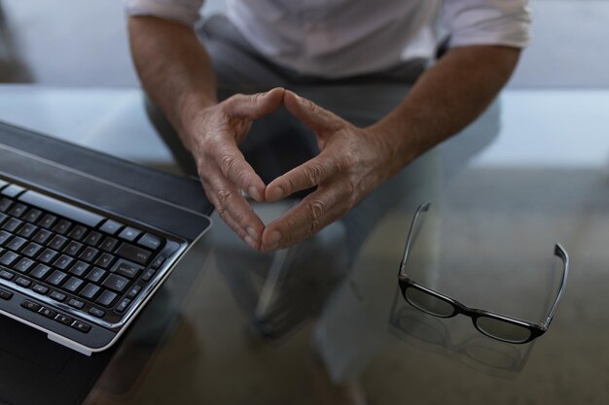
### What's the depth of the eyeglasses near x=478, y=316 in this frame, in millimeters?
765 mm

### Give me the direct distance from the surface at x=151, y=26 to the eyeglasses near x=478, y=316. (in millimeters)
486 mm

### Depth-wise, which is further back, the surface at x=434, y=244 or the surface at x=151, y=26?
the surface at x=151, y=26

